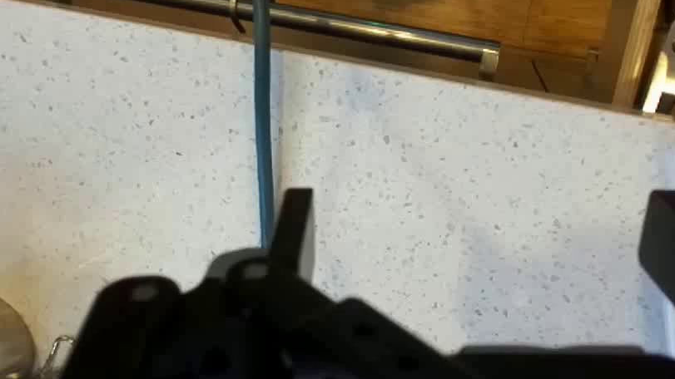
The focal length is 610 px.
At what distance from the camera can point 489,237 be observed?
33.5 cm

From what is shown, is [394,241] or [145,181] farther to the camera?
[145,181]

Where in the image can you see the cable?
[261, 66]

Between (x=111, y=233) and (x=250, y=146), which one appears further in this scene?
(x=111, y=233)

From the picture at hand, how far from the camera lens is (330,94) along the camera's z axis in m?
0.338

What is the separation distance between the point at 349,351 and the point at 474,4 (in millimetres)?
1003

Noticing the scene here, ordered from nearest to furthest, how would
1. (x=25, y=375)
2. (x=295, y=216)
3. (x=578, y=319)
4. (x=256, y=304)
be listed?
(x=256, y=304), (x=295, y=216), (x=578, y=319), (x=25, y=375)

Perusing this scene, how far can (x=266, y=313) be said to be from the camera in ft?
0.350

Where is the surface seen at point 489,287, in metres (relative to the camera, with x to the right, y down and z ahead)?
(0.085, 0.055, 0.343)

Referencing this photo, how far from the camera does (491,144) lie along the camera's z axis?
322 millimetres

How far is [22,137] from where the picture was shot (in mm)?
398

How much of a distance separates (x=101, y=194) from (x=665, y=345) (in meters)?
0.341

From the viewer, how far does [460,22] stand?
1.021 metres

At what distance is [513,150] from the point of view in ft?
1.047

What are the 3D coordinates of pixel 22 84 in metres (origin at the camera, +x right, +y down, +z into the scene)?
(-0.197, -0.066, 0.387)

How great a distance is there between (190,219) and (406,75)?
0.161 m

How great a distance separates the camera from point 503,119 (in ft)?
1.038

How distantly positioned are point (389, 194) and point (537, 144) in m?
0.085
